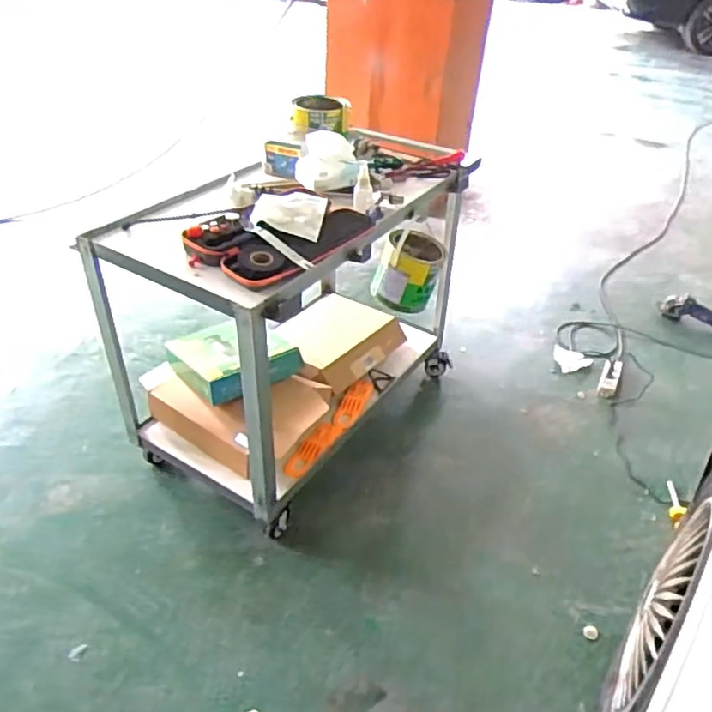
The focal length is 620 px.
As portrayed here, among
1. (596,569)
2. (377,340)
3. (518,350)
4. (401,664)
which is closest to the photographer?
(401,664)

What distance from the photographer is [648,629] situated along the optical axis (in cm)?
102.1

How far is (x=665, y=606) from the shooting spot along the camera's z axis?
39.92 inches

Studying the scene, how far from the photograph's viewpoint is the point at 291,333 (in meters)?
1.846

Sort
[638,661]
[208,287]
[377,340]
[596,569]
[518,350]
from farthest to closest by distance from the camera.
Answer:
1. [518,350]
2. [377,340]
3. [596,569]
4. [208,287]
5. [638,661]

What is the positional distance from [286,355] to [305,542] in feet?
1.598

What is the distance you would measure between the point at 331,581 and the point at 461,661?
13.99 inches

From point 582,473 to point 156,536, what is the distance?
1194 millimetres

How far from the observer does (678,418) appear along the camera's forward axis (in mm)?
2013

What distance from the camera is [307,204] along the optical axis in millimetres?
1401

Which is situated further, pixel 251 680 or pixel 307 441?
pixel 307 441

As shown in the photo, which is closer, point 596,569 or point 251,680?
point 251,680

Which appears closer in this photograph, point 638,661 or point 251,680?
point 638,661

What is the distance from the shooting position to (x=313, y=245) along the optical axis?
1.360 m

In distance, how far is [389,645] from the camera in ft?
4.629

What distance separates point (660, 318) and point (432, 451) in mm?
1181

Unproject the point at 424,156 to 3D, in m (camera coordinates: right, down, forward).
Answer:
(0.190, -0.556, 1.738)

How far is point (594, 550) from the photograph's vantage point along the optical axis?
5.292 ft

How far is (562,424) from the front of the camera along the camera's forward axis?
6.470 ft

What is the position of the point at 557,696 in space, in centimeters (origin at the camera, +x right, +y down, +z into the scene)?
(42.1, 71.4, 130.5)

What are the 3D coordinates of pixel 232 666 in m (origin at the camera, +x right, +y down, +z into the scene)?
(-0.268, 0.672, 1.349)

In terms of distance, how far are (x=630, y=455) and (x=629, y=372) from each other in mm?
370

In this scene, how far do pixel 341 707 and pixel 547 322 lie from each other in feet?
5.253
